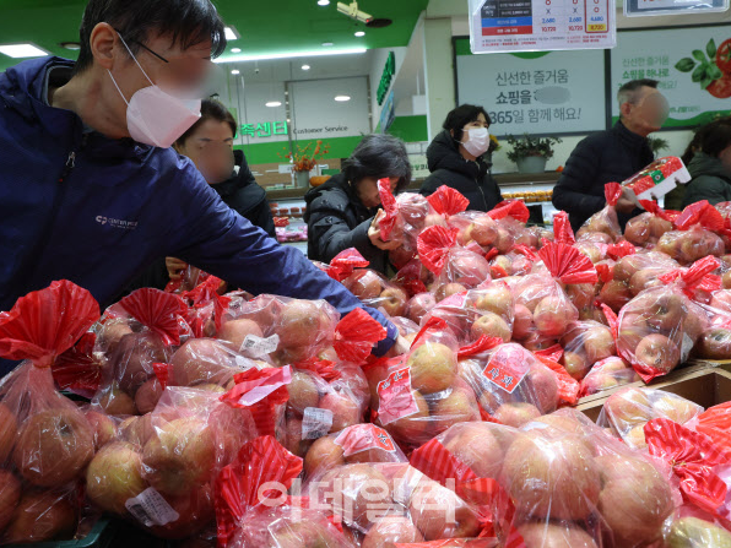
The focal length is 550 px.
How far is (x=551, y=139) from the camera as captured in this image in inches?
265

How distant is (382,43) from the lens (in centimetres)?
774

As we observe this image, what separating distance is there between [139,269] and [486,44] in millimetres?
2588

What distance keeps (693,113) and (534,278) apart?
253 inches

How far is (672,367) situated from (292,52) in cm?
750

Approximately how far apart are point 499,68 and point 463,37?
1.88ft

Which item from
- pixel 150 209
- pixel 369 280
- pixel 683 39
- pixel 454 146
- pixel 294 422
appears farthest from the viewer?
pixel 683 39

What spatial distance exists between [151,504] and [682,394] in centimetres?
140

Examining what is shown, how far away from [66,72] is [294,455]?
109 cm

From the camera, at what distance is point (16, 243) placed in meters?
1.17

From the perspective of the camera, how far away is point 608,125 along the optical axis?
6708 millimetres

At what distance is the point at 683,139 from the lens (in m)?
6.89

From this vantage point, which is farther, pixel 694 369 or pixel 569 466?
pixel 694 369

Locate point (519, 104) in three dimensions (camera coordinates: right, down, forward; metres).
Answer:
(1.87, -2.06, 6.68)

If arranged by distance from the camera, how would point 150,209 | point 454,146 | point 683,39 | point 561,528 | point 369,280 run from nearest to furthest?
point 561,528, point 150,209, point 369,280, point 454,146, point 683,39

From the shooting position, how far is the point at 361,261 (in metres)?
1.88

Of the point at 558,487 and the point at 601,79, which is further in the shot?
the point at 601,79

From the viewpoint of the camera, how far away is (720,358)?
5.54 ft

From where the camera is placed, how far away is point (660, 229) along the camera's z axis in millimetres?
2500

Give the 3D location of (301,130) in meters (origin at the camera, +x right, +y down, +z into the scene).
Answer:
(-1.49, -3.31, 12.54)

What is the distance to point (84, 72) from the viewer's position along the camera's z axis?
1.29 meters

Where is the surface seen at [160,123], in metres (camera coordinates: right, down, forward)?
(-0.51, -0.37, 1.34)

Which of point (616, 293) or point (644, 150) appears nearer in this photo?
point (616, 293)
